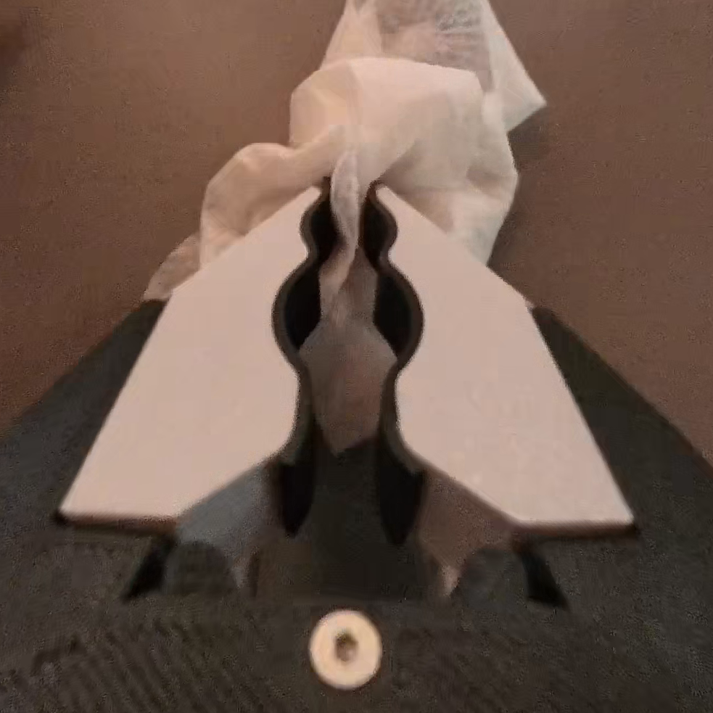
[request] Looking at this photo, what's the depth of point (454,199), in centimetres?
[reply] 13.2
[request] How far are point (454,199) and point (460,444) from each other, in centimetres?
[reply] 7.4
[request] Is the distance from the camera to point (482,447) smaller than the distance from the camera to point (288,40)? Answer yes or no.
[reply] yes
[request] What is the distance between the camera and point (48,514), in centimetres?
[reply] 6.8
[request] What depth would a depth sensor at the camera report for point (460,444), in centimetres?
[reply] 7.6
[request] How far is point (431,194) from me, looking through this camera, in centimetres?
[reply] 13.1
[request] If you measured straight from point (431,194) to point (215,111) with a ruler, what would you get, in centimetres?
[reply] 7.0
